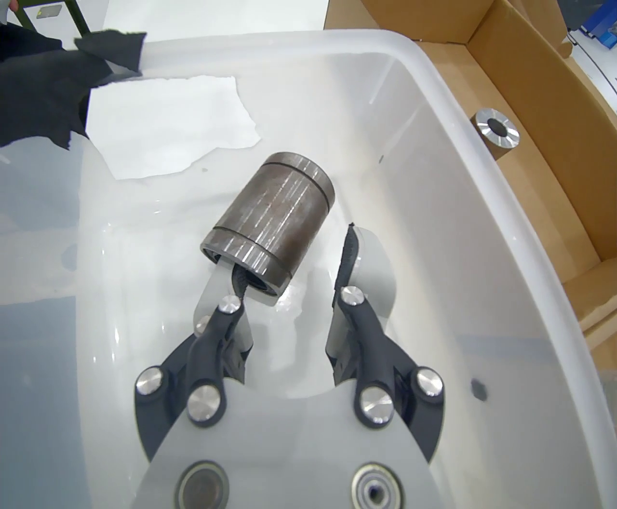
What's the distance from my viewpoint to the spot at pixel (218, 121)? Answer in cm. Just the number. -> 19.2
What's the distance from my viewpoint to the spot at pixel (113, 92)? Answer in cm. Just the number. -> 19.0
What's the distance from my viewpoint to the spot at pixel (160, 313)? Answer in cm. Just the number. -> 14.1
